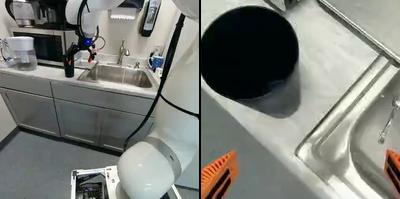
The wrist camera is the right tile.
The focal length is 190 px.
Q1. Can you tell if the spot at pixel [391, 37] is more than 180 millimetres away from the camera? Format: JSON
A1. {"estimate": true}

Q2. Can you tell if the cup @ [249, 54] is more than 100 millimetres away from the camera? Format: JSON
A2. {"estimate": true}

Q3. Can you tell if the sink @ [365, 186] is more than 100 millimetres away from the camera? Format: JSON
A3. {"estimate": true}

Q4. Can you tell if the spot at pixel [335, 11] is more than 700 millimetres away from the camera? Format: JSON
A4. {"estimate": false}

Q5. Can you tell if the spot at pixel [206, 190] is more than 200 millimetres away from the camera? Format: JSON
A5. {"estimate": false}

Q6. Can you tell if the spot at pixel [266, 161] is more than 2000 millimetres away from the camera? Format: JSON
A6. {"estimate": false}

